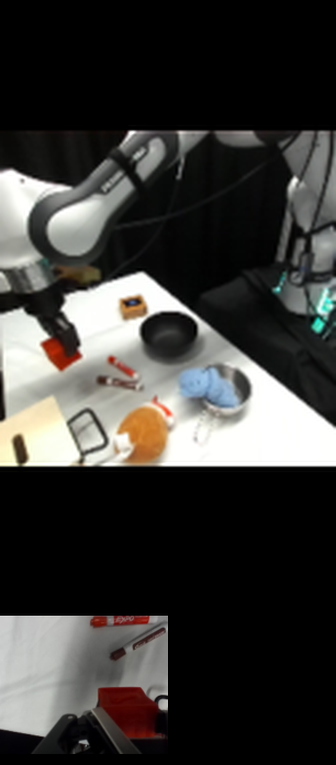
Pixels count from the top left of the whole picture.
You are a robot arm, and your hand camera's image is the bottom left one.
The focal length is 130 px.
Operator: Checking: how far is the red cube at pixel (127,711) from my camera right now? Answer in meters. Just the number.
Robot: 0.118
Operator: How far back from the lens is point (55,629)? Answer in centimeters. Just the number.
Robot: 26.1
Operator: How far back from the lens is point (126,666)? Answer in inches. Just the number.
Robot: 10.9
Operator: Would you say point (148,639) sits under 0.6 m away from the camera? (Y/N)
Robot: Y
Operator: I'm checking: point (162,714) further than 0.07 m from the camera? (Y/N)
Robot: Y
